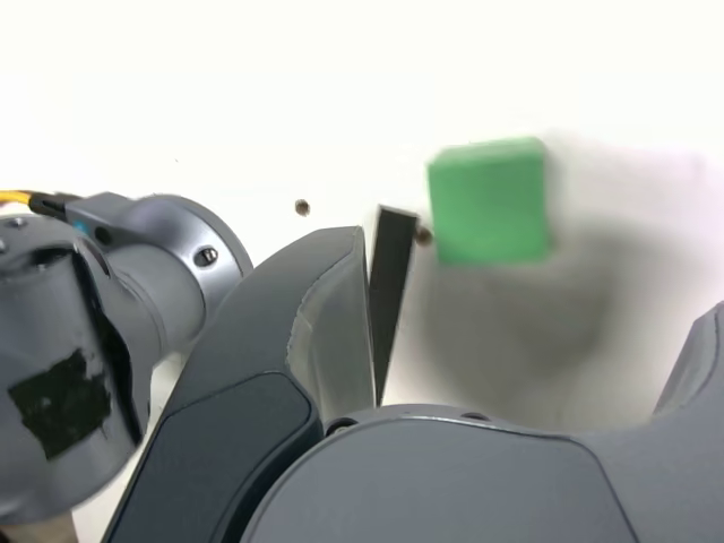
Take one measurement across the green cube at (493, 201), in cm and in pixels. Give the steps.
Real size ≈ 3.9 cm
Edge pixels: (431, 205), (545, 198)
Apparent size = sqrt((545 - 431)^2 + (205 - 198)^2) = 114 px
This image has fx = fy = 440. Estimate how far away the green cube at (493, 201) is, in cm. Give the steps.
Distance from the camera = focal length * real size / apparent size = 440 * 3.9 / 114 = 15.1 cm
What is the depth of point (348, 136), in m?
0.206
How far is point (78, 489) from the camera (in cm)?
18.7
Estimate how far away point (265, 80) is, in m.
0.208
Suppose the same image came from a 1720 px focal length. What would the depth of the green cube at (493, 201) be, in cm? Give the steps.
Distance from the camera = focal length * real size / apparent size = 1720 * 3.9 / 114 = 58.8 cm
